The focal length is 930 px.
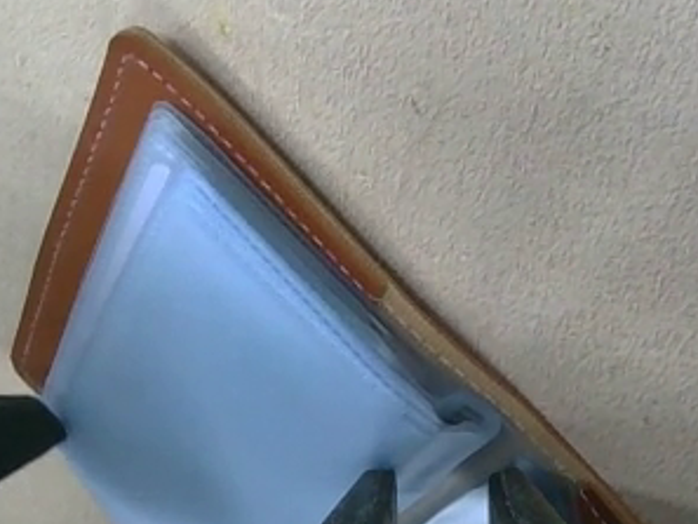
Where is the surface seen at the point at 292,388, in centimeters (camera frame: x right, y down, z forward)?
(-0.9, 2.1, 15.2)

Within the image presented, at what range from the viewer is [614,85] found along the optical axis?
0.374ft

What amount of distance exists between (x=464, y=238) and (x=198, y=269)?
4.7cm

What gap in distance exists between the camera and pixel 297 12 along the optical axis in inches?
5.51

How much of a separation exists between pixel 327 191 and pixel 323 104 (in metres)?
0.01

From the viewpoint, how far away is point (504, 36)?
0.12m

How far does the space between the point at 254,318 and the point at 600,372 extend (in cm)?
5.6

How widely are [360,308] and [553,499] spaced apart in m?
0.04

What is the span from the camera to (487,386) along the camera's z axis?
0.14 m

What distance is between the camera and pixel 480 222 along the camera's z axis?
133mm

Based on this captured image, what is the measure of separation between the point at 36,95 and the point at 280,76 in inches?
2.38

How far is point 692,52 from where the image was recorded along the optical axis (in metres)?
0.11

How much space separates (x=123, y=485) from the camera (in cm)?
19.3

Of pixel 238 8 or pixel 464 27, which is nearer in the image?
pixel 464 27

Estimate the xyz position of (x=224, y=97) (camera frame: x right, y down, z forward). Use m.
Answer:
(-0.019, -0.026, 0.154)

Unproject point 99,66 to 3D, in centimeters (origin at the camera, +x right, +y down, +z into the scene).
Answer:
(-4.2, -3.3, 17.0)

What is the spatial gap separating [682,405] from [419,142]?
5.3 centimetres

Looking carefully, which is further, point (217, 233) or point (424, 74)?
point (217, 233)

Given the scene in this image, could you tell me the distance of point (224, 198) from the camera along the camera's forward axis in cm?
15.0

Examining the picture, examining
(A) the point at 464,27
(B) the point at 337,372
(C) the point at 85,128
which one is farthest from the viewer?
(C) the point at 85,128

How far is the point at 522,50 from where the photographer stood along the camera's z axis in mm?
120

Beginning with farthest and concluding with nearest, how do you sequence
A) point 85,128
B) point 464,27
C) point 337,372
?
point 85,128 > point 337,372 > point 464,27
